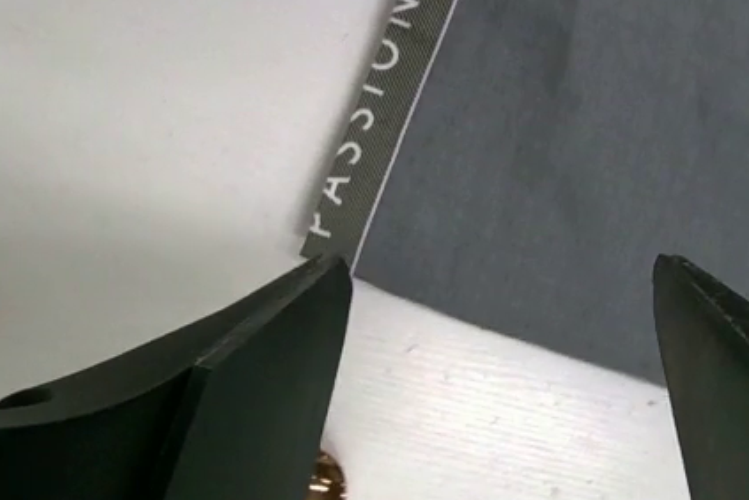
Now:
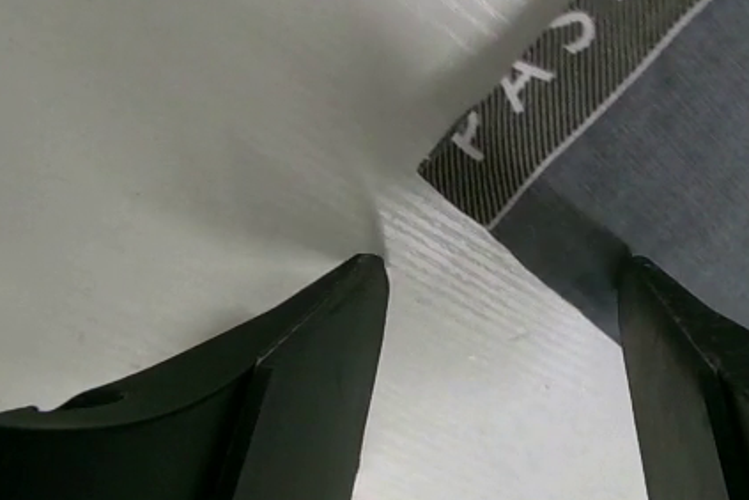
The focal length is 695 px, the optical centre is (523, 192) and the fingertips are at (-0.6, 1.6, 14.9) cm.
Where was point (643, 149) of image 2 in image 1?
[416, 199]
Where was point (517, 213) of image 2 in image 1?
[364, 258]
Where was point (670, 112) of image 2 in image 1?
[421, 175]
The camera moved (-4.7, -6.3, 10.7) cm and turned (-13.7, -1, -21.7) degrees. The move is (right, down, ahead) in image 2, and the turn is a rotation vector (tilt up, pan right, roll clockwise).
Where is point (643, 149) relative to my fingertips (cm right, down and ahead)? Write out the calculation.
In image 1: (416, 199)
Lens distortion: small
Without the rotation = (416, 199) rotated by (13.7, 1, 21.7) degrees = (462, -5)
Disparity in x = 462 − 643 = -181 px
Pixels from centre = 462 − 523 = -61 px
Depth = (focal length × move right − pixels from centre × move ahead) / disparity = (695 × (-4.7) − (-61) × 10.7) / (-181) = (-3266.5 − (-652.7)) / (-181) = -2613.8 / (-181) = 14.4 cm
Right of the camera = (x − centre x) × depth / focal length = (643 − 523) × 14.4 / 695 = 2.5 cm
Down from the camera = (y − centre y) × depth / focal length = (149 − 192) × 14.4 / 695 = -0.9 cm
Offset = (right, down, depth) − fingertips = (2.5, -0.9, 14.4) − (-0.6, 1.6, 14.9) = (3.1, -2.5, -0.5) cm
Between the fingers? no
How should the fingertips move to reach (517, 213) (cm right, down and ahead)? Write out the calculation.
In image 1: (364, 258)
Lens distortion: small
Without the rotation = (364, 258) rotated by (13.7, 1, 21.7) degrees = (392, 33)
Disparity in y = 33 − 213 = -180 px
Pixels from centre = 33 − 192 = -159 px
Depth = (focal length × move down − pixels from centre × move ahead) / disparity = (695 × (-6.3) − (-159) × 10.7) / (-180) = (-4378.5 − (-1701.3)) / (-180) = -2677.2 / (-180) = 14.9 cm
Right of the camera = (x − centre x) × depth / focal length = (517 − 523) × 14.9 / 695 = -0.1 cm
Down from the camera = (y − centre y) × depth / focal length = (213 − 192) × 14.9 / 695 = 0.5 cm
Offset = (right, down, depth) − fingertips = (-0.1, 0.5, 14.9) − (-0.6, 1.6, 14.9) = (0.5, -1.1, 0.0) cm
Between the fingers? maybe
